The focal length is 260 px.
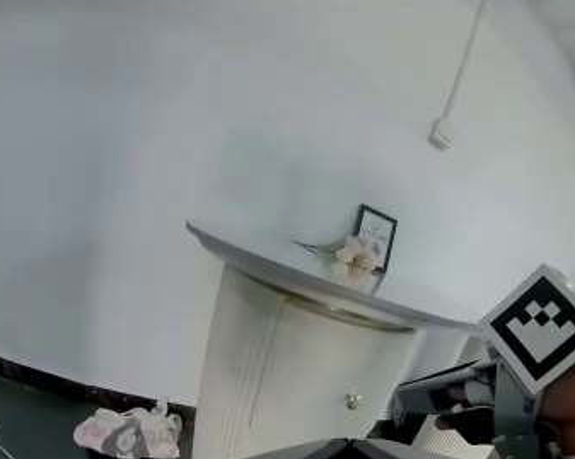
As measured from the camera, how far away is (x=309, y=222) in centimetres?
85.7

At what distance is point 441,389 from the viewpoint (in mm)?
156

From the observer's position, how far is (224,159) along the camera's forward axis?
81.4cm

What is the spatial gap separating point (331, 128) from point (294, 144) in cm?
13.3

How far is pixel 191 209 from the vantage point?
0.804m

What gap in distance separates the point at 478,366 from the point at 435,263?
92.4cm

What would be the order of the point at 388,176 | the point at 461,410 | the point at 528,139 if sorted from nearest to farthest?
the point at 461,410 < the point at 388,176 < the point at 528,139

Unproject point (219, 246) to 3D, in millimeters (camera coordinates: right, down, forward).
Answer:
(-74, 17, 289)

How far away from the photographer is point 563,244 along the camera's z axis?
3.624 ft

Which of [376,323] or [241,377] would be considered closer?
[376,323]

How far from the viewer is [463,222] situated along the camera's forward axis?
3.119 feet

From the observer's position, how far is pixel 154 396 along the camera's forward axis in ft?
2.578

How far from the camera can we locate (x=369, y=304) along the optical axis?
0.234m

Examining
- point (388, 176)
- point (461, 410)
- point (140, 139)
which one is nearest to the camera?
point (461, 410)

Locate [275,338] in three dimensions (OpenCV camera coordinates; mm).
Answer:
(-21, 143, 329)

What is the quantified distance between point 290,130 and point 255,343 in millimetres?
678

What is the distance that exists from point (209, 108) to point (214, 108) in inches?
0.58

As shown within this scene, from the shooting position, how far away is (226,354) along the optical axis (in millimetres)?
387

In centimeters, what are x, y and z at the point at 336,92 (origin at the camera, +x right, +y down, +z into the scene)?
(14.1, -45.7, 85.3)

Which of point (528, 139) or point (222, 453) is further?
point (528, 139)

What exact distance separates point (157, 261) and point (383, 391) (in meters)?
0.731

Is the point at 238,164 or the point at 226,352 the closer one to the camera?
the point at 226,352

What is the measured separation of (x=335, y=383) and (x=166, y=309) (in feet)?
2.192
